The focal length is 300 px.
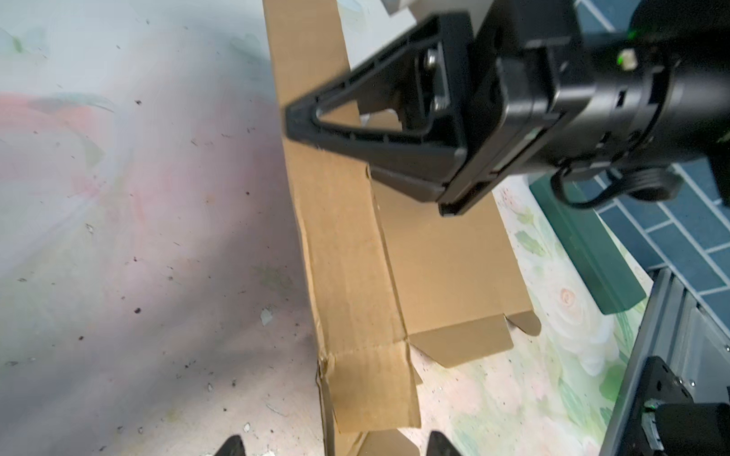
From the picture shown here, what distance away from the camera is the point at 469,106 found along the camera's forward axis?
0.432 ft

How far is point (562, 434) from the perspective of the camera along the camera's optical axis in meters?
0.311

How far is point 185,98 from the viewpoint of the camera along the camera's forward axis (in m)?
0.292

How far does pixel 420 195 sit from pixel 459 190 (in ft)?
0.063

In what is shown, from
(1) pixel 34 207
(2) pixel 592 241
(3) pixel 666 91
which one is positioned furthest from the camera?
(2) pixel 592 241

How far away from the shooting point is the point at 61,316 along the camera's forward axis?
0.170 metres

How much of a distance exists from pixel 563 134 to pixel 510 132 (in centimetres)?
4.5

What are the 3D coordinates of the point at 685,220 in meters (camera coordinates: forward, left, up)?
(0.553, -0.508, 0.006)

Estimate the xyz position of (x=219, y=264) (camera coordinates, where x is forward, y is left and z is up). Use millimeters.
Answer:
(232, 117, -28)

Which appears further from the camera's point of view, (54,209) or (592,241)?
(592,241)

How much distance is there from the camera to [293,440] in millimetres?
197

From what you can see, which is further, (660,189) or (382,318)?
(660,189)

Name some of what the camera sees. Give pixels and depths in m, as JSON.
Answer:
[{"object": "long wall panel", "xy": [333, 237], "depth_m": 0.134}]

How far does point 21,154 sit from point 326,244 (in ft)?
0.821

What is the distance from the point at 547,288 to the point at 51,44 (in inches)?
22.28

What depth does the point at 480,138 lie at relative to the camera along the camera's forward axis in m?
0.125

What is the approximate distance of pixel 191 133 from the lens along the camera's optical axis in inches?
10.88

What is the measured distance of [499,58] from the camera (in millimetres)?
112
